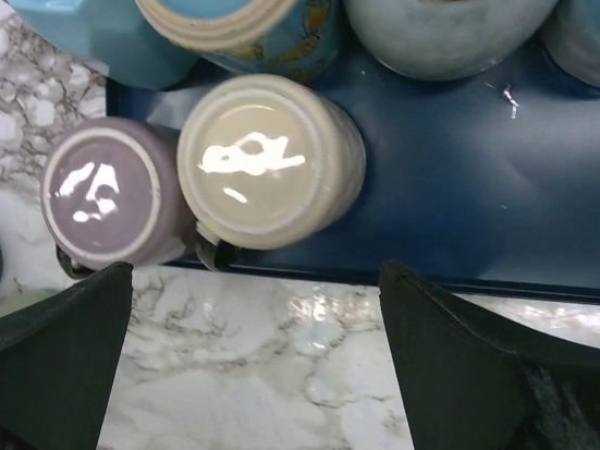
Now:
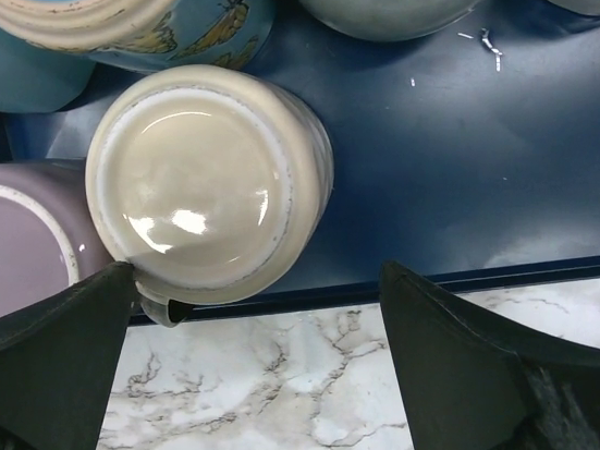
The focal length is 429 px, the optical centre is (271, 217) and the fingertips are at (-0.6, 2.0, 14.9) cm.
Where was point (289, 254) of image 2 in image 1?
[310, 220]
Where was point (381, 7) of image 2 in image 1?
[414, 54]
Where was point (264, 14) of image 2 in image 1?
[332, 44]
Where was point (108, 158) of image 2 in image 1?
[199, 129]
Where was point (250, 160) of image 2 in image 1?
[297, 147]
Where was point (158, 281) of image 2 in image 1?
[214, 222]
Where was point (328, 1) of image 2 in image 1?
[378, 43]
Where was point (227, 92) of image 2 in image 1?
[290, 97]
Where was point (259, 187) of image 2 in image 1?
[299, 167]
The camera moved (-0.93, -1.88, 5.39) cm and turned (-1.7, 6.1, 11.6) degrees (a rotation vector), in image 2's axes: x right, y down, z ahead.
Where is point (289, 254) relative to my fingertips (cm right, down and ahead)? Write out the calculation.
In image 1: (310, 220)
Lens distortion: small
Without the rotation = (310, 220) rotated by (1.7, -6.1, -11.6) degrees = (263, 204)
Shift in y = 204 - 254 = -50 px
Pixels from centre = 204 - 217 = -13 px
Depth = (focal length · move down - pixels from centre · move ahead) / shift = (429 · (-1.88) - (-13) · 5.39) / (-50) = (-806.52 - (-70.07)) / (-50) = -736.45 / (-50) = 14.7 cm
Right of the camera = (x - centre x) · depth / focal length = (289 - 271) · 14.7 / 429 = 0.6 cm
Down from the camera = (y - centre y) · depth / focal length = (254 - 217) · 14.7 / 429 = 1.3 cm
From the fingertips = (right, down, depth) - fingertips = (0.6, 1.3, 14.7) - (-0.6, 2.0, 14.9) = (1.2, -0.7, -0.2) cm
Between the fingers? yes
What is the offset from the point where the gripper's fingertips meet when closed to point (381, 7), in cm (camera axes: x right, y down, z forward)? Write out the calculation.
In image 1: (414, 54)
Lens distortion: small
Without the rotation = (414, 54) rotated by (1.7, -6.1, -11.6) degrees = (331, 23)
Shift in x = 331 - 381 = -50 px
Pixels from centre = 331 - 271 = 60 px
Depth = (focal length · move right - pixels from centre · move ahead) / shift = (429 · (-0.93) - 60 · 5.39) / (-50) = (-398.97 - 323.4) / (-50) = -722.37 / (-50) = 14.4 cm
Right of the camera = (x - centre x) · depth / focal length = (381 - 271) · 14.4 / 429 = 3.7 cm
Down from the camera = (y - centre y) · depth / focal length = (7 - 217) · 14.4 / 429 = -7.0 cm
From the fingertips = (right, down, depth) - fingertips = (3.7, -7.0, 14.4) - (-0.6, 2.0, 14.9) = (4.3, -9.0, -0.5) cm
Between the fingers? no
